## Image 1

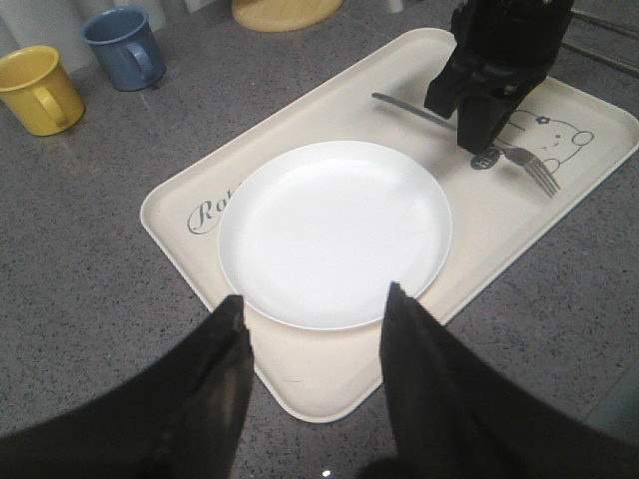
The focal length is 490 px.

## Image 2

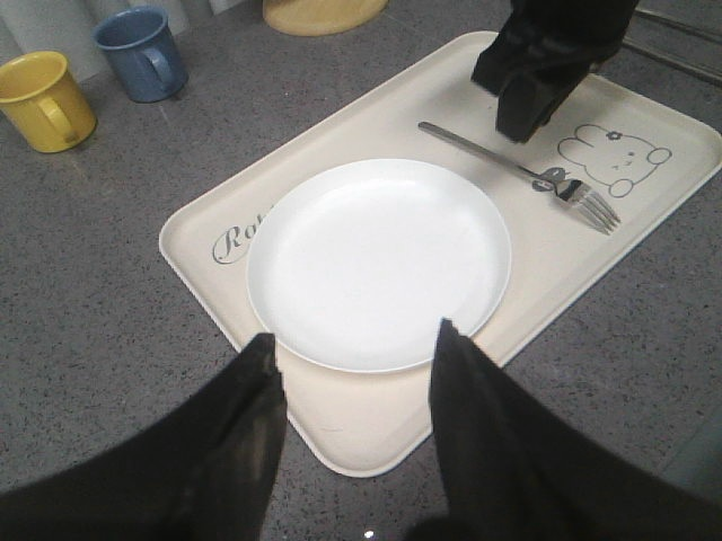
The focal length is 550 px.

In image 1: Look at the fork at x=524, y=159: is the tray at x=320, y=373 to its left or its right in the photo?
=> left
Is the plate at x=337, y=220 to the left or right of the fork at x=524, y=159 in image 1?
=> left
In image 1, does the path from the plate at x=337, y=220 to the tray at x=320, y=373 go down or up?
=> down
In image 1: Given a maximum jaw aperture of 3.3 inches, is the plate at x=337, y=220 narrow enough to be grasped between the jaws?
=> No.
